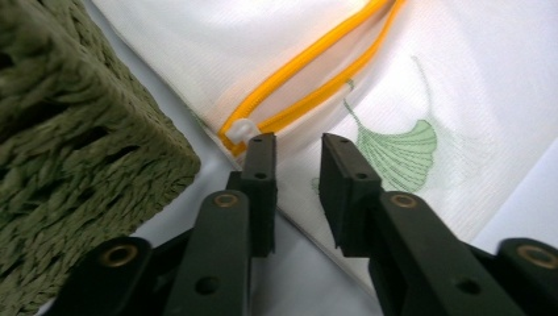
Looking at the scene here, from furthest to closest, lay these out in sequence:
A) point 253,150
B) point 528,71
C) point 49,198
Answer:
point 528,71 → point 253,150 → point 49,198

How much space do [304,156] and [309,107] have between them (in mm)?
20

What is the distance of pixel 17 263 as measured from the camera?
7.2 cm

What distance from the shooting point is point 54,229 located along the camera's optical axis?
0.231 feet

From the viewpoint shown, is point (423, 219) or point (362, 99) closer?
point (423, 219)

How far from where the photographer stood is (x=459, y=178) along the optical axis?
117 millimetres

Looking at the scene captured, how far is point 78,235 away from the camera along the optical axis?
0.264 ft

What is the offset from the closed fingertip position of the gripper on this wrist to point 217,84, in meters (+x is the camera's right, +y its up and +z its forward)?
(-0.035, 0.032, 0.006)

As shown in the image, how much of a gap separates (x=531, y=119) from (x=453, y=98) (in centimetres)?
3.4

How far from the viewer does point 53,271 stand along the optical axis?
0.277 feet

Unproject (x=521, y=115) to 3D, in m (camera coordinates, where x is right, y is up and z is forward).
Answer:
(0.107, 0.019, 0.125)

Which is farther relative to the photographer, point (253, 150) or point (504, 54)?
point (504, 54)

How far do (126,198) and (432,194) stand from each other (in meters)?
0.11

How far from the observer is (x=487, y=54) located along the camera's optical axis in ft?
0.43

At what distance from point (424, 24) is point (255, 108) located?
0.09 meters

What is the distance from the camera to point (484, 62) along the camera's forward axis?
0.428 ft

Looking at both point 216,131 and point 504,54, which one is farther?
point 504,54

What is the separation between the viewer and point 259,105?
0.375 feet

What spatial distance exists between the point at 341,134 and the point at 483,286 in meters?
0.07

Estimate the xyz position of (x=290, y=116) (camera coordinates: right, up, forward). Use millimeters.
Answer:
(4, 16, 112)

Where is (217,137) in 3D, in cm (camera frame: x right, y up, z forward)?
(-2.4, 0.8, 11.0)

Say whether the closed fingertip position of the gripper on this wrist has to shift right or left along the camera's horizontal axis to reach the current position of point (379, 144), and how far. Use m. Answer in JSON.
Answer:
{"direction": "right", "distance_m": 0.033}

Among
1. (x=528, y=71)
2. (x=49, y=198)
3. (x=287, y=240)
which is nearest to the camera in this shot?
(x=49, y=198)

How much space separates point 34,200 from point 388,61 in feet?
0.44

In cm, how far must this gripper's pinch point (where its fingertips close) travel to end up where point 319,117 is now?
2.0

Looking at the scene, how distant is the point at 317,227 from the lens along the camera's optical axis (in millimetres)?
111

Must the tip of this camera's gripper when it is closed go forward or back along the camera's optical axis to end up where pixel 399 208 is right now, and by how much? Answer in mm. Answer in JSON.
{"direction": "back", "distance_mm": 45}
